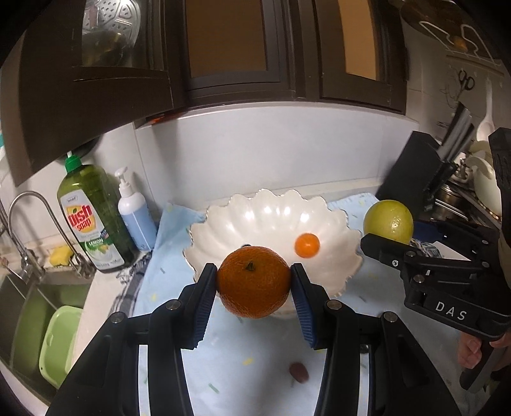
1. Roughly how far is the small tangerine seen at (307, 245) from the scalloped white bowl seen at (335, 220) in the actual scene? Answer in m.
Roughly 0.078 metres in a straight line.
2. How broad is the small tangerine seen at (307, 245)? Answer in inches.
It measures about 1.8 inches.
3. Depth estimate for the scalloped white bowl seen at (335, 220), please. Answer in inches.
13.6 inches.
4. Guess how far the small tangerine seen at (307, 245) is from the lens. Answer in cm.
It's roughly 32.5 centimetres from the lens.
